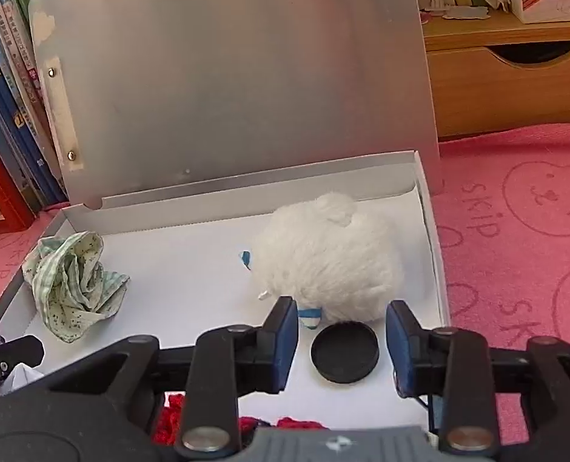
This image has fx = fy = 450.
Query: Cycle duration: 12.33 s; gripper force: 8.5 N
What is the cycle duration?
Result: 12.33 s
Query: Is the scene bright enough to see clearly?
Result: Yes, the scene is lit well enough to make out the objects clearly.
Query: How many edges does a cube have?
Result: 12 edges
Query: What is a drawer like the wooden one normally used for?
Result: It is normally used for storing things.
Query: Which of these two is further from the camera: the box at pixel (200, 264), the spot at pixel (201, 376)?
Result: box at pixel (200, 264)
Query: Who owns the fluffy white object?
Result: I can't tell from the photo who owns it.
